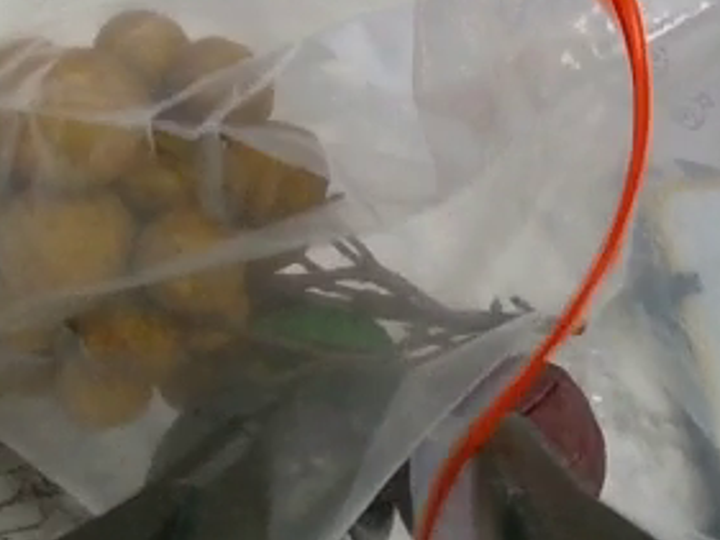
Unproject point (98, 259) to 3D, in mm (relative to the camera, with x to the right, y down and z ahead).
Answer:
(-50, -2, 197)

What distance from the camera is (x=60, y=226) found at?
0.657ft

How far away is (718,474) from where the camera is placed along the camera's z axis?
23.89 inches

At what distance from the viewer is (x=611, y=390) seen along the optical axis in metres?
0.56

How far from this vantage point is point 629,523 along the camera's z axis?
0.315 feet

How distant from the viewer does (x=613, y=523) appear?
9.6 cm

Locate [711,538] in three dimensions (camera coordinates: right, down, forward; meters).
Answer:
(0.205, 0.157, 0.569)

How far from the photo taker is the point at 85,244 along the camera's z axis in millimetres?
197

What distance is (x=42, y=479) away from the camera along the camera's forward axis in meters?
0.31

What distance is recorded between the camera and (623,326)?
1.947 feet

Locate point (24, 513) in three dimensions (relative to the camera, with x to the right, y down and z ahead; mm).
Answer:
(-99, 72, 299)

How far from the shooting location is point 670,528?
546 mm
